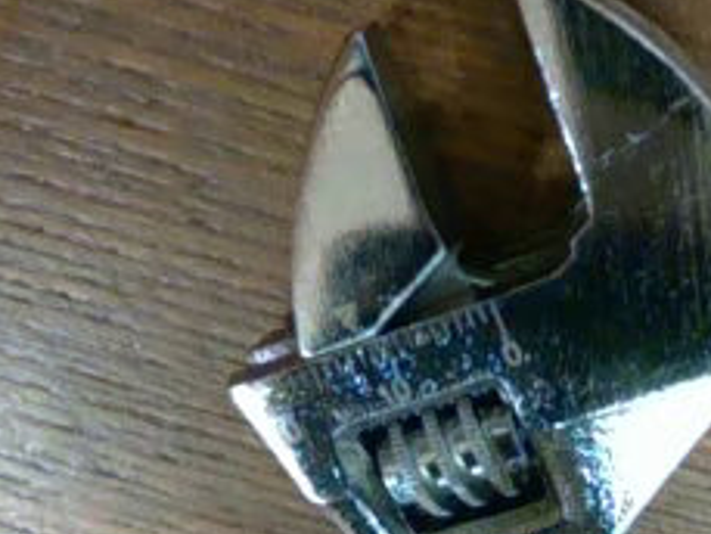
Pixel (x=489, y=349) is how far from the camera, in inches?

3.1 inches

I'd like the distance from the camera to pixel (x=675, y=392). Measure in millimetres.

77 millimetres

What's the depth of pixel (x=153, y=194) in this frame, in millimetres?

89 millimetres

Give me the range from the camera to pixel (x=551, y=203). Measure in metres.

0.082 metres

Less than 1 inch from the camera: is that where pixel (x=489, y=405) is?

no

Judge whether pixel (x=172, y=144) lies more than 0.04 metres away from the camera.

yes

